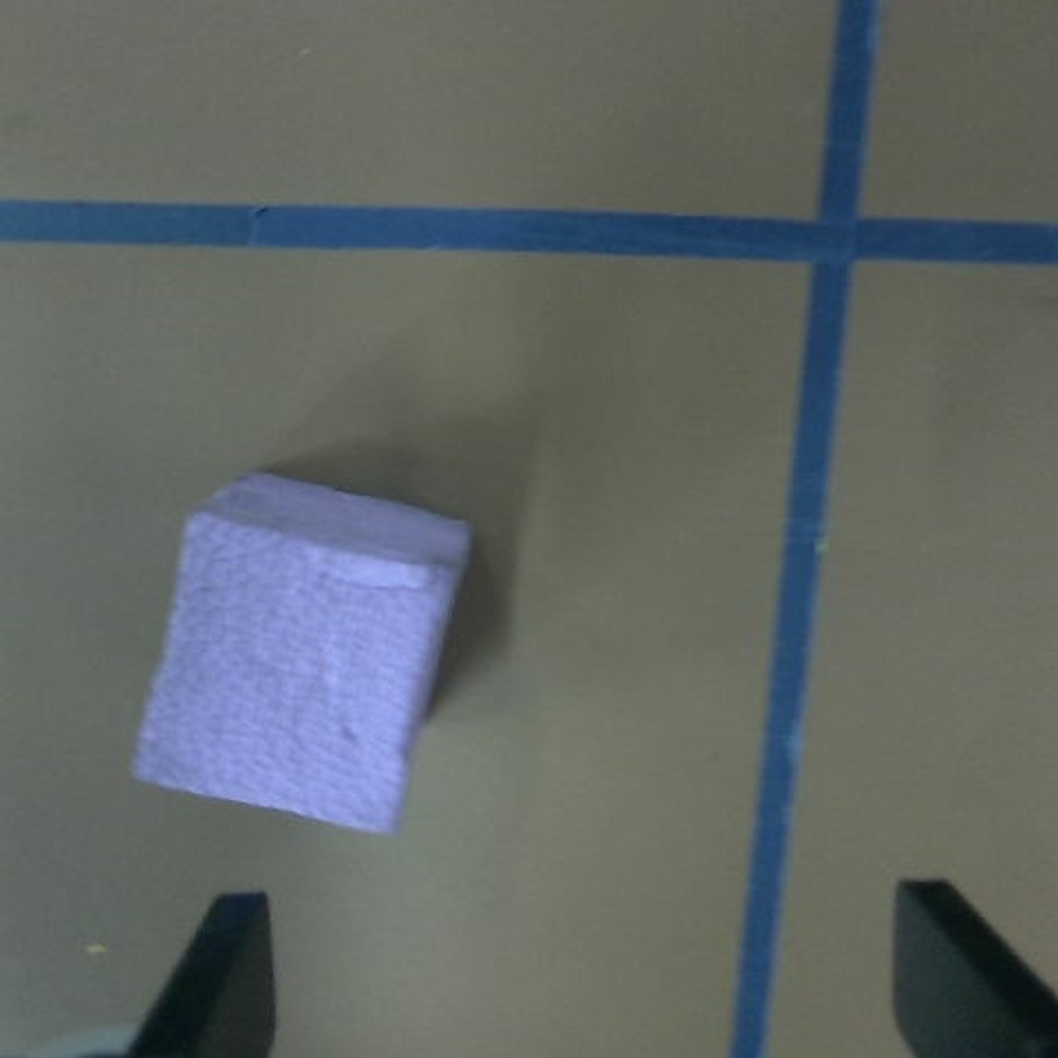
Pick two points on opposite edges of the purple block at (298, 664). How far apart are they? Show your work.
Physical span ≈ 7.6 cm
Edges: (268, 804), (337, 492)
Span in the image = √((337 − 268)² + (804 − 492)²) = 320 px
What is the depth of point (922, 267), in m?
0.252
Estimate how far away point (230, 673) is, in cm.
21.2
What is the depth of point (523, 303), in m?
0.254
